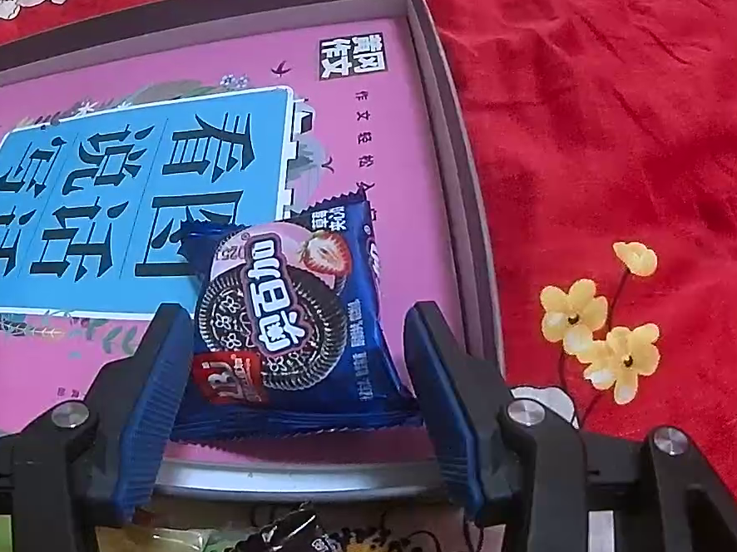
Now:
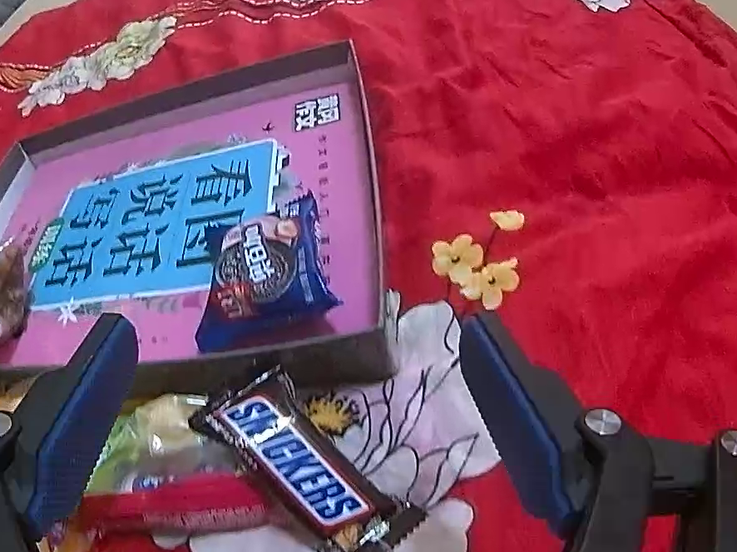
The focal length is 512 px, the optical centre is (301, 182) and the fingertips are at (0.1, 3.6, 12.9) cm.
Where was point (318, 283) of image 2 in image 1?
[383, 367]
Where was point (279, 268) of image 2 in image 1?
[314, 330]
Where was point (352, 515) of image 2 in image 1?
out of view
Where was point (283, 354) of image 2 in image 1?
[322, 500]
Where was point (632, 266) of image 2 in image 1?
out of view
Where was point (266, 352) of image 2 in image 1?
[291, 496]
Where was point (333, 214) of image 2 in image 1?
[382, 217]
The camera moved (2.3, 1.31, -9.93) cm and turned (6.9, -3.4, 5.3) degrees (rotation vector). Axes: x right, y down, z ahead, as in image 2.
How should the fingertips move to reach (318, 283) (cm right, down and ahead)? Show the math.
Same point in image 1: (383, 367)
Lens distortion: small
Corrected for the turn = (383, 367) rotated by (-6.9, 3.4, -5.3) degrees = (441, 433)
Shift in y = 433 - 283 = 150 px
Pixels from centre = 433 - 182 = 251 px
Depth = (focal length * move down - pixels from centre * move ahead) / shift = (512 * 1.31 - 251 * (-9.93)) / 150 = (670.72 - (-2492.43)) / 150 = 3163.15 / 150 = 21.1 cm
Right of the camera = (x - centre x) * depth / focal length = (318 - 301) * 21.1 / 512 = 0.7 cm
Down from the camera = (y - centre y) * depth / focal length = (283 - 182) * 21.1 / 512 = 4.2 cm
Offset = (right, down, depth) - fingertips = (0.7, 4.2, 21.1) - (0.1, 3.6, 12.9) = (0.6, 0.6, 8.2) cm
Is that point where the fingertips would close? no
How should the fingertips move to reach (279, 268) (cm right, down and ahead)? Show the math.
Same point in image 1: (314, 330)
Lens distortion: small
Corrected for the turn = (314, 330) rotated by (-6.9, 3.4, -5.3) degrees = (363, 397)
Shift in y = 397 - 268 = 129 px
Pixels from centre = 397 - 182 = 215 px
Depth = (focal length * move down - pixels from centre * move ahead) / shift = (512 * 1.31 - 215 * (-9.93)) / 129 = (670.72 - (-2134.95)) / 129 = 2805.67 / 129 = 21.7 cm
Right of the camera = (x - centre x) * depth / focal length = (279 - 301) * 21.7 / 512 = -0.9 cm
Down from the camera = (y - centre y) * depth / focal length = (268 - 182) * 21.7 / 512 = 3.6 cm
Offset = (right, down, depth) - fingertips = (-0.9, 3.6, 21.7) - (0.1, 3.6, 12.9) = (-1.0, 0.0, 8.8) cm
Is that point where the fingertips would close? no
